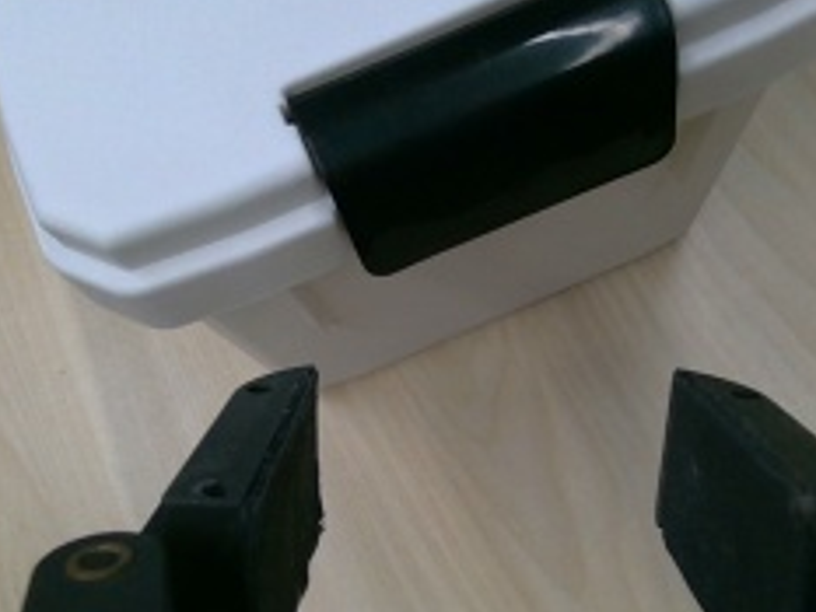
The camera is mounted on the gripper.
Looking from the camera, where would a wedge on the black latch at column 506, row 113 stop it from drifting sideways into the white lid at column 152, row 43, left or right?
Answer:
left
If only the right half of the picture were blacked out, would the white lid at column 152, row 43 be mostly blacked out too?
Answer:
no
